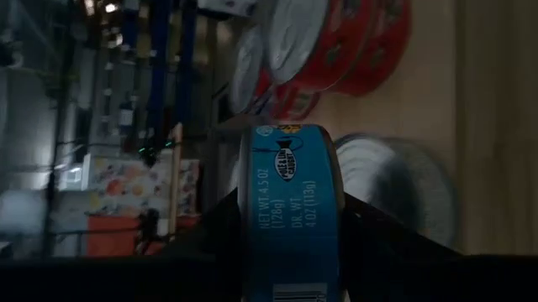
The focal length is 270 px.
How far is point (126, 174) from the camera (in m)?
3.176
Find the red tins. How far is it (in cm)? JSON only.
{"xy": [337, 46], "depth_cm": 14.7}
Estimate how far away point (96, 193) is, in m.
3.159
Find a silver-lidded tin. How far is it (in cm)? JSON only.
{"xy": [395, 189], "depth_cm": 15.6}
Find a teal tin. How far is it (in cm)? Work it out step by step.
Pixel: (289, 209)
Endpoints: (247, 213), (338, 213)
Apparent size = 338 − 247 = 91 px
Real size ≈ 2.7 cm
Distance from the camera = focal length × real size ÷ apparent size = 270 × 2.7 ÷ 91 = 8.0 cm
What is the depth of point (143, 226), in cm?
250.1
